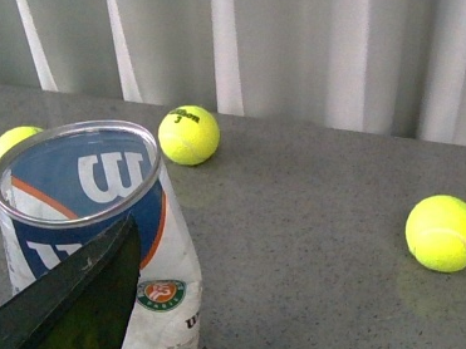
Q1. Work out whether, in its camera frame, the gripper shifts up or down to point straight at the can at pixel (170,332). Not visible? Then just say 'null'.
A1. down

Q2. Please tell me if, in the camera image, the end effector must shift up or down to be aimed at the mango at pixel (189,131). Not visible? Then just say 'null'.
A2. null

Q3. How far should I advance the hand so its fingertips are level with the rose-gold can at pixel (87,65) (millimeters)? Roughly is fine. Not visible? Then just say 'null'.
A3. null

